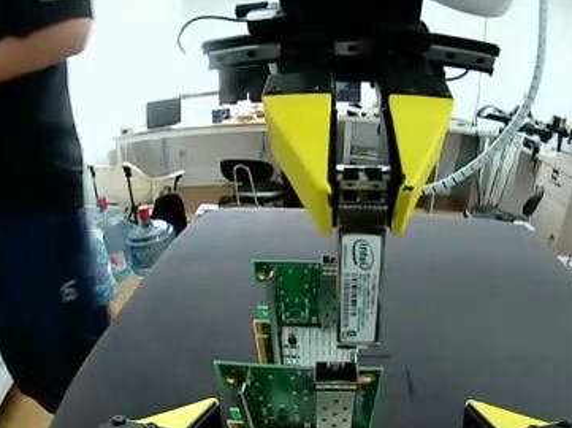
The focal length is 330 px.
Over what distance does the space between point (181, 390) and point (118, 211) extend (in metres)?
1.84

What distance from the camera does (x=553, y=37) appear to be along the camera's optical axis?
1.96 metres

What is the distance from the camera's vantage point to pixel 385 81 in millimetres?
136

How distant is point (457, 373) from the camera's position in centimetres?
26.4

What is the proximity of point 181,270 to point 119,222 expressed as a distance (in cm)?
153.2

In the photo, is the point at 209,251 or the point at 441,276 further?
the point at 209,251

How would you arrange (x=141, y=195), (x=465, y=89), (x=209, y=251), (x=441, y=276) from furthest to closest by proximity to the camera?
1. (x=465, y=89)
2. (x=141, y=195)
3. (x=209, y=251)
4. (x=441, y=276)

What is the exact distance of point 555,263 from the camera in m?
0.44

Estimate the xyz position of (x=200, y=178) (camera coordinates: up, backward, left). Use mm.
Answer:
(379, -3295, 863)

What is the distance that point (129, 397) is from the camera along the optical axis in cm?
26.2

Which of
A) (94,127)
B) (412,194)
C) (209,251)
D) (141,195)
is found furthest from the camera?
(94,127)

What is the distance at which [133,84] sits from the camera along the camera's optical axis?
8.785ft

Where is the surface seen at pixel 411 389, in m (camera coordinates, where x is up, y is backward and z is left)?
(-0.156, -0.255, -0.111)

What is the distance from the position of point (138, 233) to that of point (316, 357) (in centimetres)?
152.5

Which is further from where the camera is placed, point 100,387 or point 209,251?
point 209,251

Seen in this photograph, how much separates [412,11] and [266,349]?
0.22 metres

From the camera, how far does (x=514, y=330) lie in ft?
1.01

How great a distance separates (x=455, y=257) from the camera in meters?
0.47

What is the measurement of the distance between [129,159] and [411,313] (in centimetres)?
294.3

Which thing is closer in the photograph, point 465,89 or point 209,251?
point 209,251

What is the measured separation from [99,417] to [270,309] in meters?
0.22

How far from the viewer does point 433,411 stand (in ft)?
0.75

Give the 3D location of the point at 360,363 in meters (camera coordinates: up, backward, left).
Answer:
(-0.142, -0.290, -0.070)
